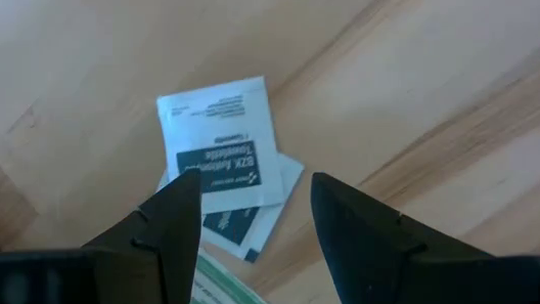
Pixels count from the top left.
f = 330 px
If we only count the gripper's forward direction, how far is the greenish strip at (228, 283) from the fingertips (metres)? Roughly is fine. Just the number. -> 0.03
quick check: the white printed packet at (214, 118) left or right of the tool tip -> left
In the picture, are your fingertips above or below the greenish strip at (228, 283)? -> above
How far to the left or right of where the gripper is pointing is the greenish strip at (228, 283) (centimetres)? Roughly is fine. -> 1 left
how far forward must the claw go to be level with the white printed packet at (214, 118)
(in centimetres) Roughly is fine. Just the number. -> 5
